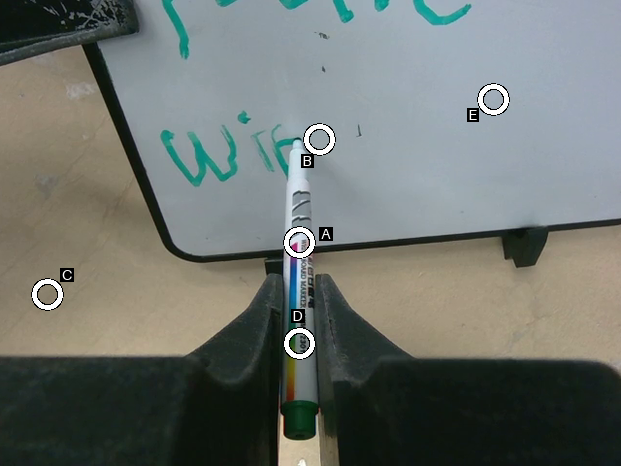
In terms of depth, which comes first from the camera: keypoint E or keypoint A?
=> Keypoint A
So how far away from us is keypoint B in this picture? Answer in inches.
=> About 7.9 inches
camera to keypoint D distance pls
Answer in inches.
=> About 4.7 inches
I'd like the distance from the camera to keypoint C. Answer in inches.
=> About 10.8 inches
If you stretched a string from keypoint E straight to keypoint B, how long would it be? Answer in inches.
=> About 3.2 inches
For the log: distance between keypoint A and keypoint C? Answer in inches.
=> About 8.4 inches
